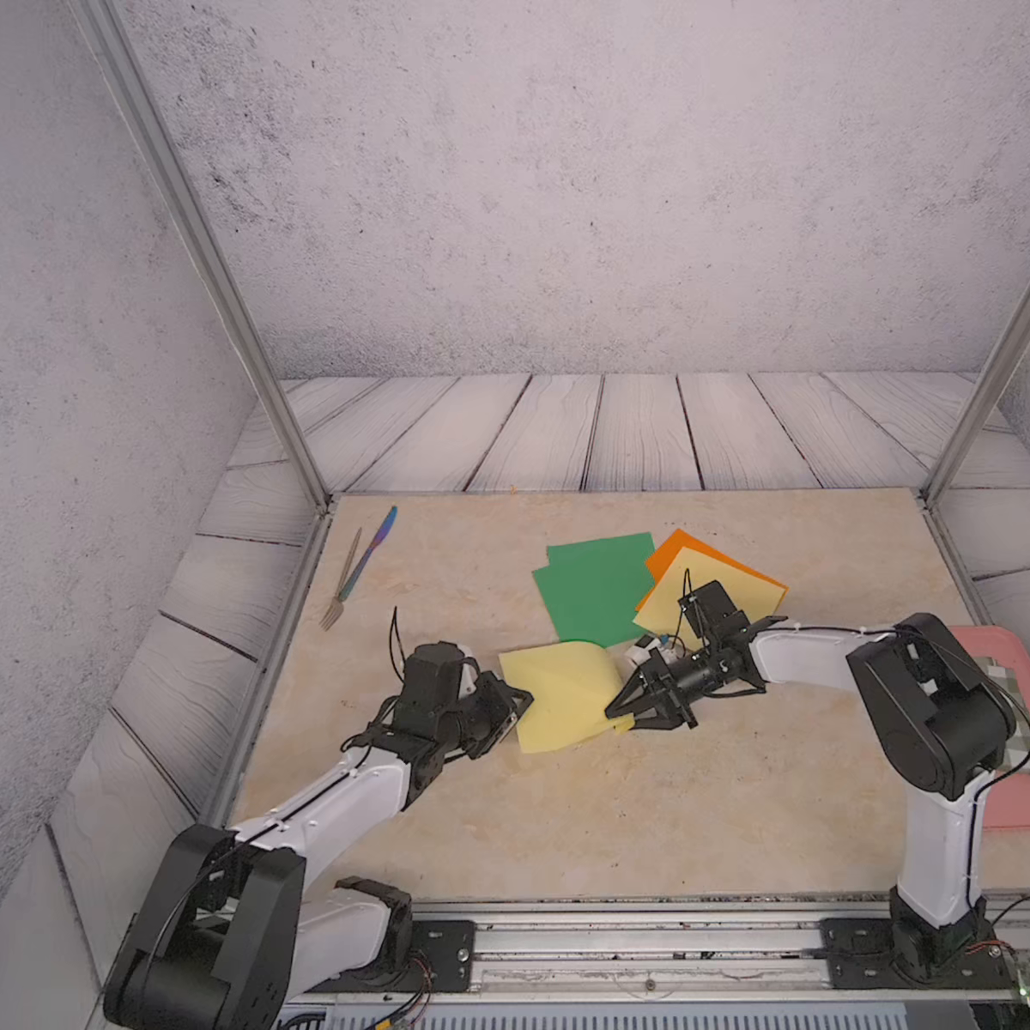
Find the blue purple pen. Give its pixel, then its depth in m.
(390, 520), 1.212 m
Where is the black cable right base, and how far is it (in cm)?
(1003, 907), 75.4 cm
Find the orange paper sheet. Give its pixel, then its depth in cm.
(658, 563), 114.2 cm
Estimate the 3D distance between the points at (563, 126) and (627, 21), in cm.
12.9
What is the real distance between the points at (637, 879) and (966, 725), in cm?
45.8
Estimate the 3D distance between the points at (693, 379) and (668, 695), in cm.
54.8
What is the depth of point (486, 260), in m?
0.94
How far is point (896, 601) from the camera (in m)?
1.07
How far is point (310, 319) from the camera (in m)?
1.00
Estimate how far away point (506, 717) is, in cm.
77.9
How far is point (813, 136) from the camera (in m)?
0.81
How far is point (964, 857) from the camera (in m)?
0.59
